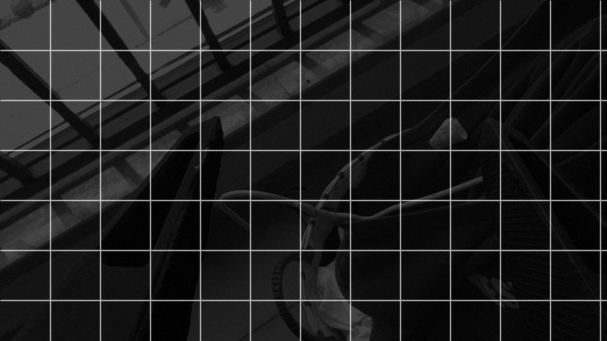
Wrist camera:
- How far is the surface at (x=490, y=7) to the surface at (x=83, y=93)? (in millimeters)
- 827mm
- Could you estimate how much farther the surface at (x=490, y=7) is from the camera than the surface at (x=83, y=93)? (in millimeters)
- 183mm
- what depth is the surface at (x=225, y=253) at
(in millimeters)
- 1050mm
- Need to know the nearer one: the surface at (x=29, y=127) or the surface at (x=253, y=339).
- the surface at (x=29, y=127)
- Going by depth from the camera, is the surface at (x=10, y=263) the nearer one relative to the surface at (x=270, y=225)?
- yes
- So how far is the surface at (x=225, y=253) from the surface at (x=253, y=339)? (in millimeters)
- 194mm
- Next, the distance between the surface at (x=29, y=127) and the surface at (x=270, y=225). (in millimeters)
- 510mm
